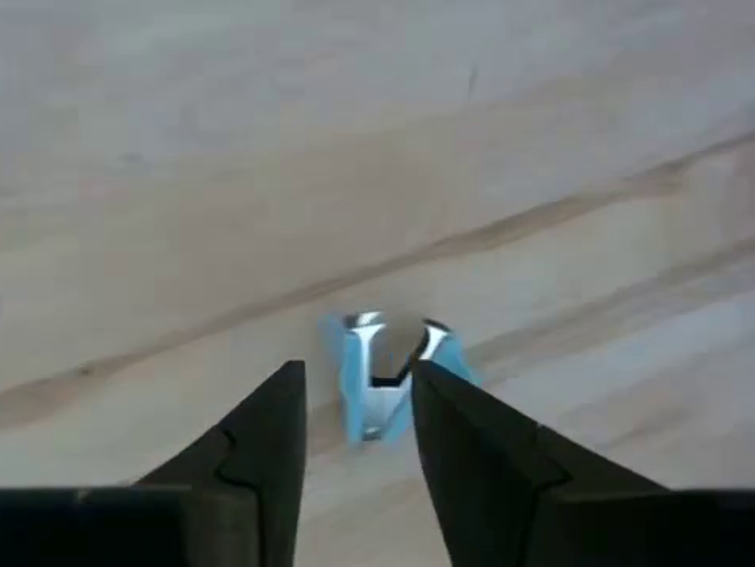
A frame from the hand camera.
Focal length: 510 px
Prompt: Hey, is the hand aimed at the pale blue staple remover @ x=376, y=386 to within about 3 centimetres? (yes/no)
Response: no

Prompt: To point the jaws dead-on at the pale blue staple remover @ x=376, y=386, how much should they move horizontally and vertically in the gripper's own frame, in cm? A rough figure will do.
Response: right by 1, down by 4

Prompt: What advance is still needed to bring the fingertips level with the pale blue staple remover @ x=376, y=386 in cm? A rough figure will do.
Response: 7

